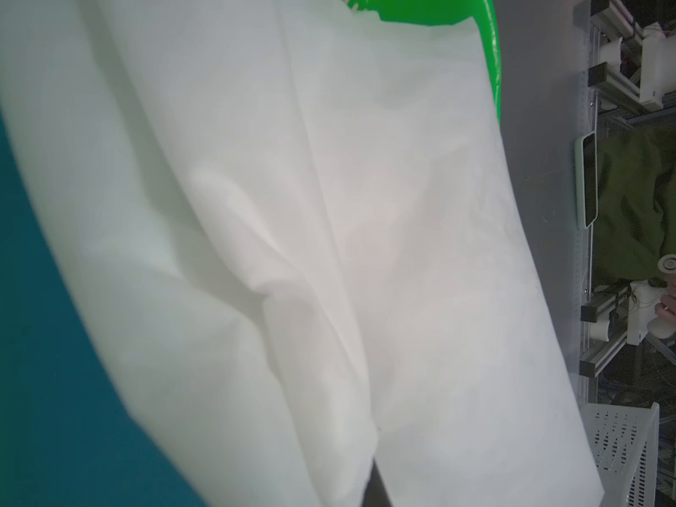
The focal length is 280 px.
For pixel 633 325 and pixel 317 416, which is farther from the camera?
pixel 633 325

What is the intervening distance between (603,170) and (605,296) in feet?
0.921

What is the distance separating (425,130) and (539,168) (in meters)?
0.410

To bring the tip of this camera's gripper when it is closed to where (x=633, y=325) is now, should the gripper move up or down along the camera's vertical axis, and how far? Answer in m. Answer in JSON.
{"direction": "down", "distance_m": 0.099}

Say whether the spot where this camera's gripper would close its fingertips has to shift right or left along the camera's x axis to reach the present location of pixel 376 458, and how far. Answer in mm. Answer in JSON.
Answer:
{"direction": "right", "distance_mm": 19}

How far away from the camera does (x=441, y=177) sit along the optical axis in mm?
121

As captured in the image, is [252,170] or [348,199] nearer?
[252,170]

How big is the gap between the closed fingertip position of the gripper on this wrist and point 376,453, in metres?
0.031

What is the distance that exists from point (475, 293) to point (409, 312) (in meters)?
0.031

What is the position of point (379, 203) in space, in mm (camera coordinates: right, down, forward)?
(15, -17, 106)

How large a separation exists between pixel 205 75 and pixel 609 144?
0.925 meters

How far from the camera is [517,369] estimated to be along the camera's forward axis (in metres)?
0.125

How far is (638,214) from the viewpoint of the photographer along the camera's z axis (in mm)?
650

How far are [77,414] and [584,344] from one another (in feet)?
2.538

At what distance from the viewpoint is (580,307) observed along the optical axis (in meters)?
0.560

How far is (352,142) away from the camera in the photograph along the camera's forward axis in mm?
100

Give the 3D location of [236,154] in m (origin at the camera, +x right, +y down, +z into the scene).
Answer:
(-0.024, -0.022, 0.067)

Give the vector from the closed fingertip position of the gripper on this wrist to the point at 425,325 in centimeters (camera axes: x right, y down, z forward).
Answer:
(3.7, -2.8, 1.7)

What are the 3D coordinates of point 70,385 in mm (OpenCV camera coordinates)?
(-133, 61, 133)

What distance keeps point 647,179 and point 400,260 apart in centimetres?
86.8

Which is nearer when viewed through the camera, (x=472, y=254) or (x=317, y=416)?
(x=317, y=416)

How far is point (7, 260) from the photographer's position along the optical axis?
0.119 m

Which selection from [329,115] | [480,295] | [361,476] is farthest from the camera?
[480,295]

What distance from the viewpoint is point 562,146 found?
0.478 meters

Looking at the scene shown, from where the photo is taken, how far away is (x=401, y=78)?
4.41 inches

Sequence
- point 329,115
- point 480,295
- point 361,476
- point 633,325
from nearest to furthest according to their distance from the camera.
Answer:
point 361,476, point 329,115, point 480,295, point 633,325

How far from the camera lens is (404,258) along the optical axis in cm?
11.0
